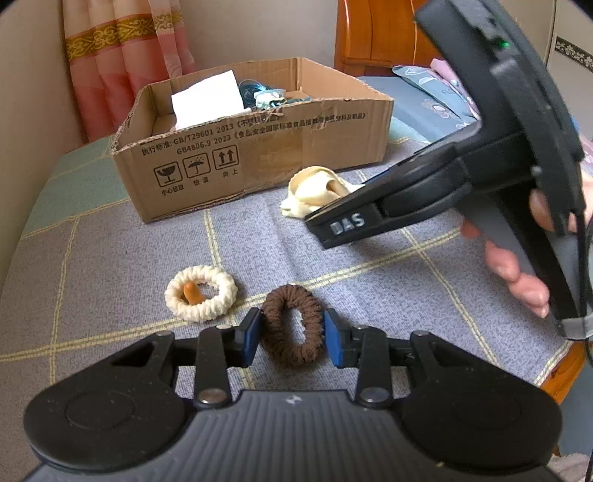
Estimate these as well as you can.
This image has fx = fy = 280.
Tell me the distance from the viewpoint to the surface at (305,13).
Approx. 32.3 in.
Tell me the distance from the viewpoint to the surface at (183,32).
Approx. 22.5 in.
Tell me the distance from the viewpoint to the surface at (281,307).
Approx. 6.0 in.
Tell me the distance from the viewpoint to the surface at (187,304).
Approx. 6.4 in.
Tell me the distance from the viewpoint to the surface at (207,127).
Approx. 7.1 in.
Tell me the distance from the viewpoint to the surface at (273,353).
Approx. 5.6 in.
